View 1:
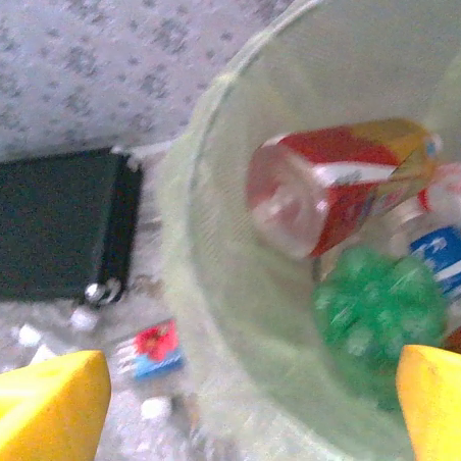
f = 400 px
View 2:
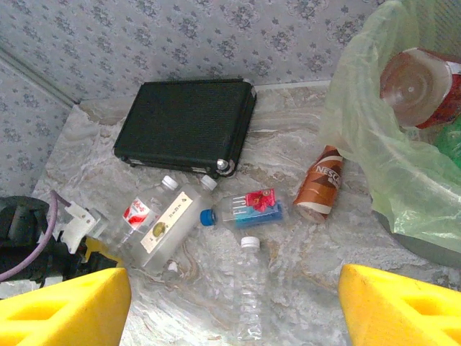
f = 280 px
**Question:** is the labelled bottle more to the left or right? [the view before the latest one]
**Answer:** right

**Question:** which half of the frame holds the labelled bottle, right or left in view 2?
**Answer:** left

